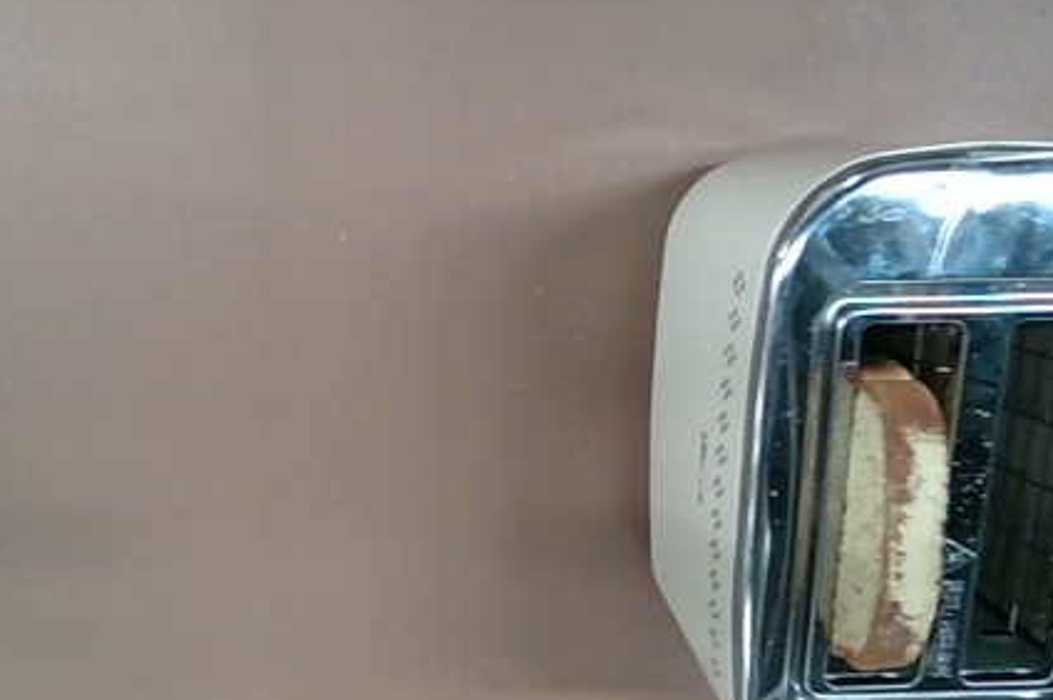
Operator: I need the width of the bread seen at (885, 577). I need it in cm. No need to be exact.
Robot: About 3 centimetres.
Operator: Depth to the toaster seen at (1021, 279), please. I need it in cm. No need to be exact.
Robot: That's 32 centimetres.
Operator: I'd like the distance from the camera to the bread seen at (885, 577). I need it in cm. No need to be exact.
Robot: About 32 centimetres.
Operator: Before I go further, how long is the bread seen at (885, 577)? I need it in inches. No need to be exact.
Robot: Probably 4 inches.
